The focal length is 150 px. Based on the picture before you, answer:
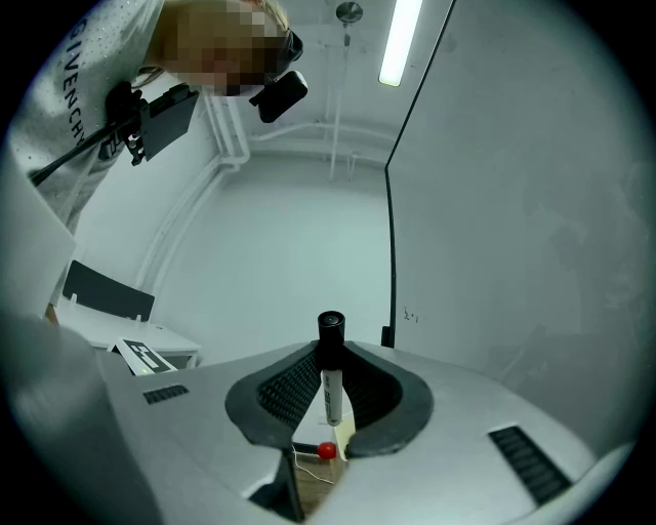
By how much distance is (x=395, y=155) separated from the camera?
1.599ft

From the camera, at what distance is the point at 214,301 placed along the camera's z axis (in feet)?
4.376

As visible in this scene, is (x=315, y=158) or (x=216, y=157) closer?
(x=216, y=157)

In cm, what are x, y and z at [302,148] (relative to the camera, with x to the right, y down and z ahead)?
(-40.5, -175.1, 205.7)

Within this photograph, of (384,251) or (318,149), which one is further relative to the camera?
(318,149)

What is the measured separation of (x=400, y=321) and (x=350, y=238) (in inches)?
57.52

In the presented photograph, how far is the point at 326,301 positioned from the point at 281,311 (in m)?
0.426

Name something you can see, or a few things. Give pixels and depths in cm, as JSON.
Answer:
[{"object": "whiteboard marker", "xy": [331, 381], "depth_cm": 10.5}]

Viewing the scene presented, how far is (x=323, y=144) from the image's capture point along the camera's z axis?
1957 mm

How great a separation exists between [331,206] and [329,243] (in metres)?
0.543

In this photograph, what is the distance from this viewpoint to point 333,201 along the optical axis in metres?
1.919

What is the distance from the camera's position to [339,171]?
219.6 centimetres

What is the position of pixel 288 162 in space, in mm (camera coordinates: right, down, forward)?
(-664, -1624, 2238)

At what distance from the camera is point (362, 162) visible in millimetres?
2257

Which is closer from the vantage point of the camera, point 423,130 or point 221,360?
point 423,130

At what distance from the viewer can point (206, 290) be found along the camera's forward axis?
136.8cm

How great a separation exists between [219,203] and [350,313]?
2.200 metres

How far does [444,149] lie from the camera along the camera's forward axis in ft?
0.724
